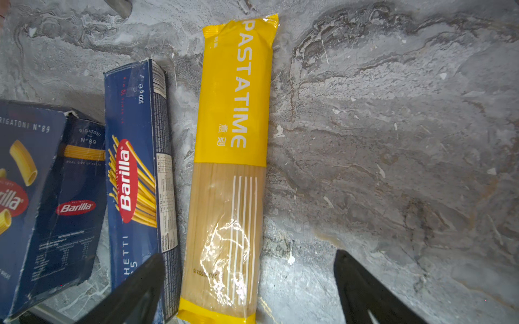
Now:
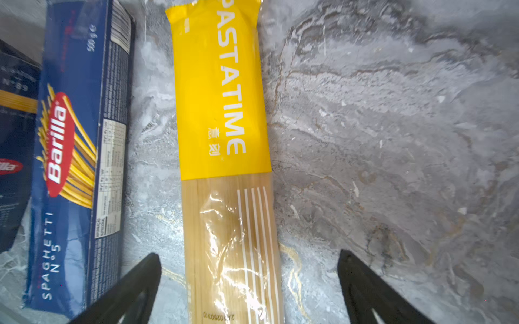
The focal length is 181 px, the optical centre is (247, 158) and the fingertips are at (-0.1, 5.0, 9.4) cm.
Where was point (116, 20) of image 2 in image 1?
[155, 76]
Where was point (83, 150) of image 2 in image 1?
[145, 180]
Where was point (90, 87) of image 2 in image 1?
[144, 130]
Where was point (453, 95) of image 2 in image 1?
[454, 70]
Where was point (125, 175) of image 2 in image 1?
[175, 197]
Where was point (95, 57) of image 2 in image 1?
[145, 107]
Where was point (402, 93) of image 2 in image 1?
[405, 79]
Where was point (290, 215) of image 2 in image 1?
[325, 205]
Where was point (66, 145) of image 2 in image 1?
[132, 179]
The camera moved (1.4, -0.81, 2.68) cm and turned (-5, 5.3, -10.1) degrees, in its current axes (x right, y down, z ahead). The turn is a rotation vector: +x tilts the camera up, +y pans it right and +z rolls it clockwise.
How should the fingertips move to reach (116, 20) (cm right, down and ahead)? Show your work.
In image 1: (155, 76)
Lens distortion: small
Corrected for the turn = (155, 76) rotated by (5, -5.3, 10.1) degrees = (147, 33)
Shift in x = 147 - 116 = 31 px
Pixels from centre = 147 - 247 = -100 px
Depth = (focal length * move right - pixels from centre * move ahead) / shift = (181 * 1.4 - (-100) * 2.68) / 31 = (253.4 - (-268)) / 31 = 521.4 / 31 = 16.8 cm
Right of the camera: about -12.1 cm
Down from the camera: about -12.1 cm
Offset = (right, down, depth) - fingertips = (-12.1, -12.1, 16.8) - (-0.1, 5.0, 9.4) = (-12.0, -17.1, 7.4) cm
Would the fingertips close on that exact spot? no
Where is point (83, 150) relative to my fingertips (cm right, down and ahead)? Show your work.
In image 1: (145, 180)
Lens distortion: small
Corrected for the turn = (145, 180) rotated by (5, -5.3, 10.1) degrees = (121, 144)
Shift in x = 121 - 83 = 38 px
Pixels from centre = 121 - 247 = -126 px
Depth = (focal length * move right - pixels from centre * move ahead) / shift = (181 * 1.4 - (-126) * 2.68) / 38 = (253.4 - (-337.68)) / 38 = 591.08 / 38 = 15.6 cm
Right of the camera = (x - centre x) * depth / focal length = (83 - 247) * 15.6 / 181 = -14.1 cm
Down from the camera = (y - centre y) * depth / focal length = (150 - 158) * 15.6 / 181 = -0.7 cm
Offset = (right, down, depth) - fingertips = (-14.1, -0.7, 15.6) - (-0.1, 5.0, 9.4) = (-14.0, -5.7, 6.2) cm
Would the fingertips close on that exact spot? no
